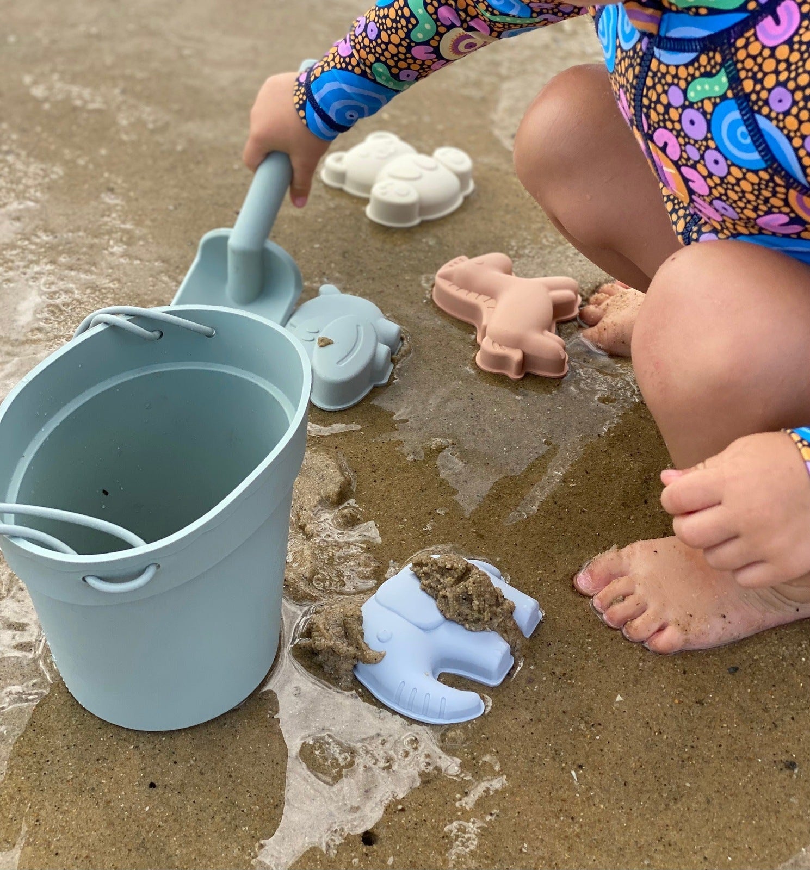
**Question:** Estimate the camera's range to the white bear sand mold located at x=401, y=179.
**Answer:** 100.4 cm

**Question:** Check whether the distance from the camera to the light blue elephant sand mold located at x=434, y=650 is below 40 cm. (Y/N)
**Answer:** N

**Question:** Point x=783, y=659 vs point x=363, y=396, which is nearer the lens?
**Answer:** Point x=783, y=659

**Question:** Distance between the blue bear sand mold located at x=345, y=346 and the pink dinosaur sand mold located at x=510, y=314 please
**Answer:** 11.0 cm

